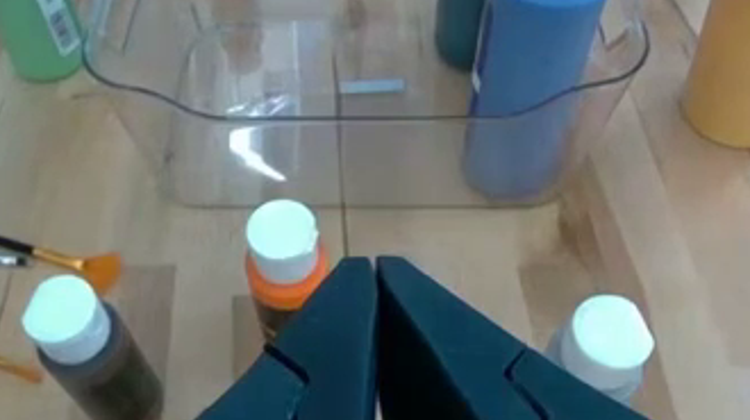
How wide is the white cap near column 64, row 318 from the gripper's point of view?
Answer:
Roughly 3.1 cm.
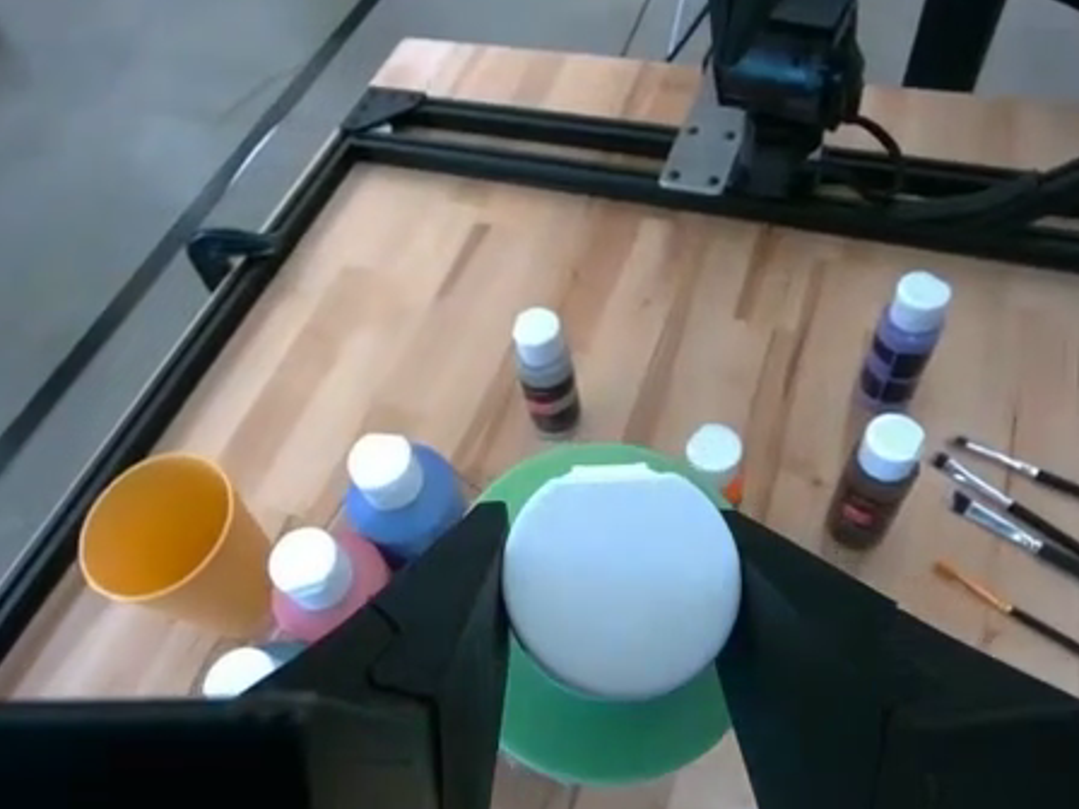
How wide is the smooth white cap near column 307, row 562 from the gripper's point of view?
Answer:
Roughly 3.4 cm.
